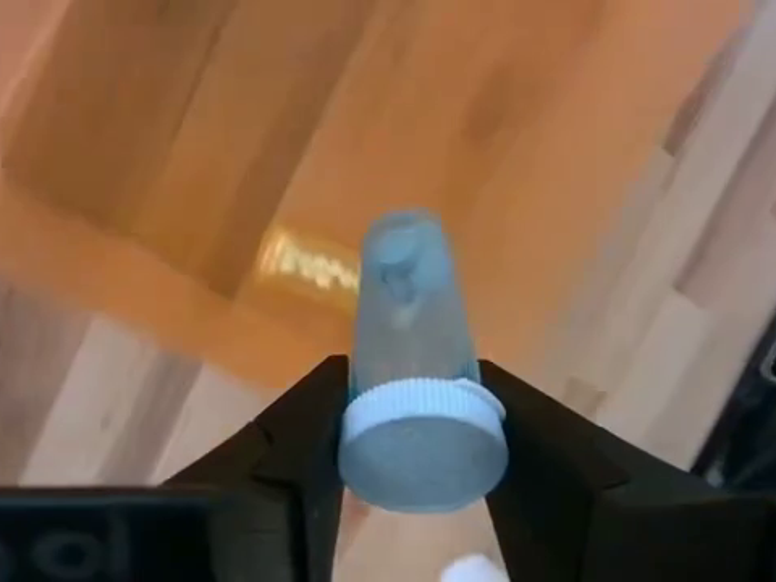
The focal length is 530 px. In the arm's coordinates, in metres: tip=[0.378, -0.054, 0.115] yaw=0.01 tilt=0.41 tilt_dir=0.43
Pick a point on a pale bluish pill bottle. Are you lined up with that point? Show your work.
Pale bluish pill bottle: at (408, 330)
Going straight down, the gripper lands at: (290, 294)
Gap right in the picture ≈ -0.009 m (as if seen from straight overhead; perspective puts the point's pixel right of the landing spot)
Gap up in the picture ≈ 0.016 m (as if seen from straight overhead; perspective puts the point's pixel below the landing spot)
Picture right, in the arm's axes = (cos(yaw), sin(yaw)) = (cos(0.01), sin(0.01)) = (1.000, 0.010)
Picture up, in the arm's axes = (-sin(yaw), cos(yaw)) = (-0.010, 1.000)
Move = gap right × picture right + gap up × picture up = -0.009 × (1.000, 0.010) + 0.016 × (-0.010, 1.000) = (-0.009, 0.016) m
New position = tip + move = (0.378, -0.054) + (-0.009, 0.016) = (0.369, -0.038) m
Length of the move = √((-0.009)² + 0.016²) = 0.018 m
Lined up (within 0.02 m)? 0.018 < 0.02, so yes
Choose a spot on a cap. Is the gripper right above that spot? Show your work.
Cap: at (424, 440)
Going straight down, the gripper lands at: (290, 294)
Gap right in the picture ≈ -0.013 m (as if seen from straight overhead; perspective puts the point's pixel right of the landing spot)
Gap up in the picture ≈ 0.004 m
Picture right, in the arm's axes = (cos(yaw), sin(yaw)) = (cos(0.01), sin(0.01)) = (1.000, 0.010)
Picture up, in the arm's axes = (-sin(yaw), cos(yaw)) = (-0.010, 1.000)
Move = gap right × picture right + gap up × picture up = -0.013 × (1.000, 0.010) + 0.004 × (-0.010, 1.000) = (-0.013, 0.004) m
New position = tip + move = (0.378, -0.054) + (-0.013, 0.004) = (0.365, -0.050) m
Length of the move = √((-0.013)² + 0.004²) = 0.014 m
Lined up (within 0.02 m)? 0.014 < 0.02, so yes
